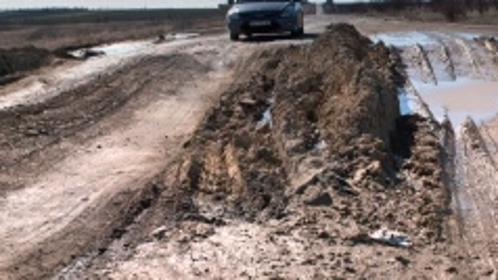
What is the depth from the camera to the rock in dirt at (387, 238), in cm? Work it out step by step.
Opposite edges: (368, 233), (412, 244)
Physical span across the view ≈ 28.9 cm
Apparent span = √((412 - 368)² + (244 - 233)²) = 45 px
Focal length ≈ 820 px
Depth = focal length × physical span / apparent span = 820 × 28.9 / 45 = 526.6 cm
